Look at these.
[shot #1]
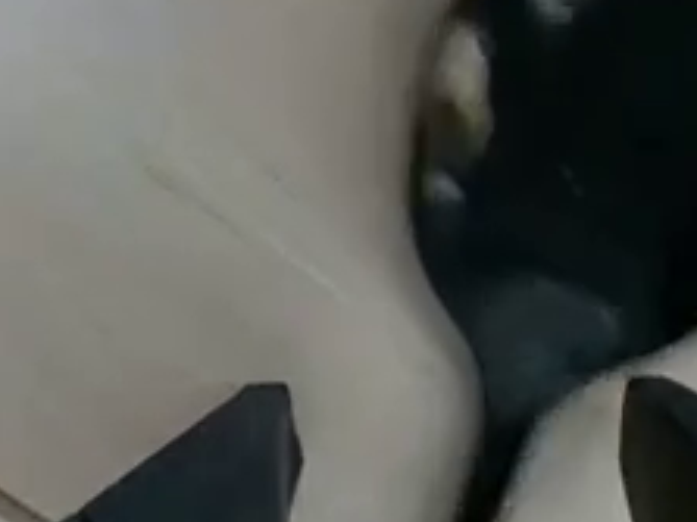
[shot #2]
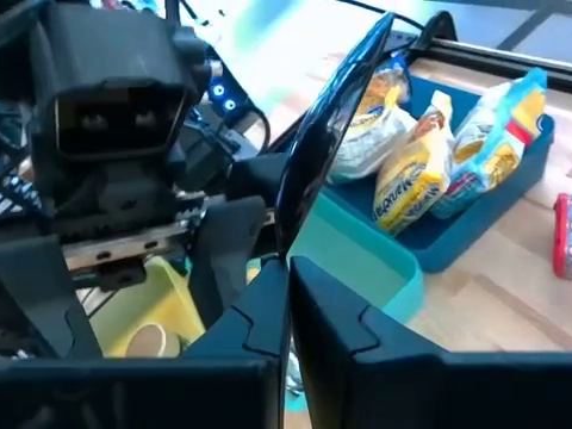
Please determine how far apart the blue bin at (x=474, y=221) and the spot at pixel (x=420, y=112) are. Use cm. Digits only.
18.6
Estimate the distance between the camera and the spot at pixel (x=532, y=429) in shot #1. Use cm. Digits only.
10.9
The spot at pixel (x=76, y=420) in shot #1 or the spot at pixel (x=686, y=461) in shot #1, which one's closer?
spot at pixel (x=686, y=461) in shot #1
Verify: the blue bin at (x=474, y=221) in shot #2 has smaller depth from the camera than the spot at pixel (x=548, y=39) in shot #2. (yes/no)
Yes.
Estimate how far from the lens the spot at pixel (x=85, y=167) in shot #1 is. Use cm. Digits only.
10.4
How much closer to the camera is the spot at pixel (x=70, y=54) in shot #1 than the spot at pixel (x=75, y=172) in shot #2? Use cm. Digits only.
3.8
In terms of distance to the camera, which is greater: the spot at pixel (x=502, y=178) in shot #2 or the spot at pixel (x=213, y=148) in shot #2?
spot at pixel (x=213, y=148) in shot #2
